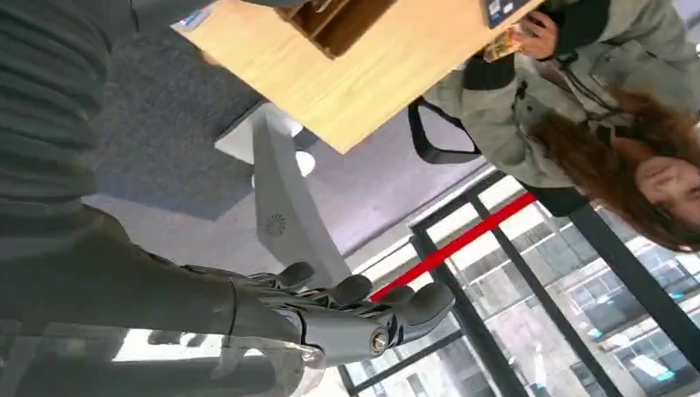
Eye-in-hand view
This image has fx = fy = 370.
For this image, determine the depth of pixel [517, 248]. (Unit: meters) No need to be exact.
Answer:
2.9
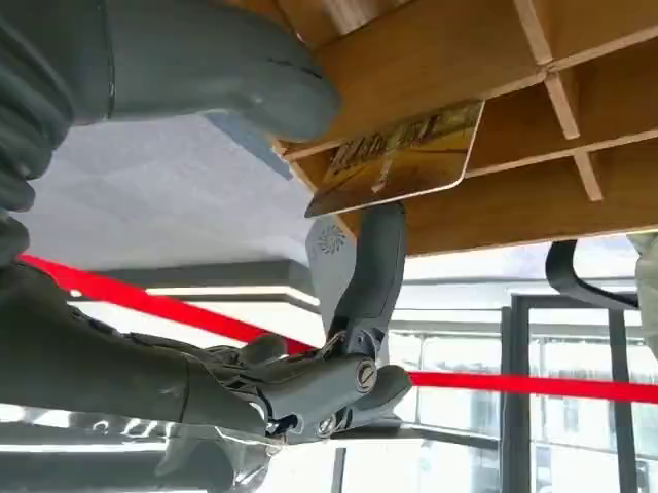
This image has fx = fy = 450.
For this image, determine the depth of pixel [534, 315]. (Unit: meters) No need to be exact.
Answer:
3.1
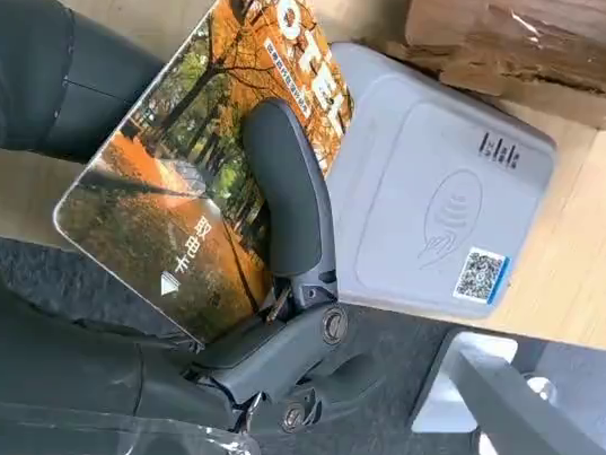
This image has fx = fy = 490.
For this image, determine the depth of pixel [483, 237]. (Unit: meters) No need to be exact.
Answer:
0.2
